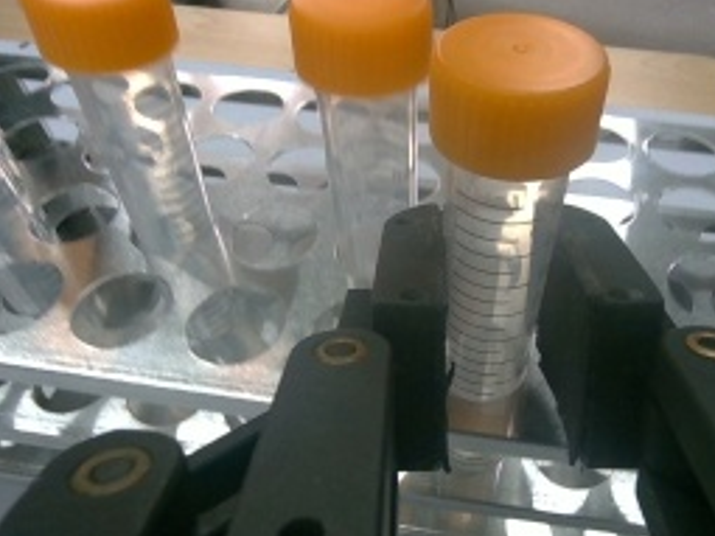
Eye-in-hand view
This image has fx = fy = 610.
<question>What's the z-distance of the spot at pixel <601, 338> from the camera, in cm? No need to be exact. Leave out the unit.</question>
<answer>7</answer>
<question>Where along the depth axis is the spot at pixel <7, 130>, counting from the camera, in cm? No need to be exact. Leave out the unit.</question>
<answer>17</answer>
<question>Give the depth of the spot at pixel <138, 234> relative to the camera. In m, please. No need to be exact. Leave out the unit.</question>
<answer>0.13</answer>
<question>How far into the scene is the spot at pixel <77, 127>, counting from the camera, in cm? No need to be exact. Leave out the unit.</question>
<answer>17</answer>
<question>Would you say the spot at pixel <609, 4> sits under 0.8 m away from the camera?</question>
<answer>no</answer>
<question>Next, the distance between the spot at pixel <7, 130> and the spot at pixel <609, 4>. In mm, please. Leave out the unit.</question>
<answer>2065</answer>
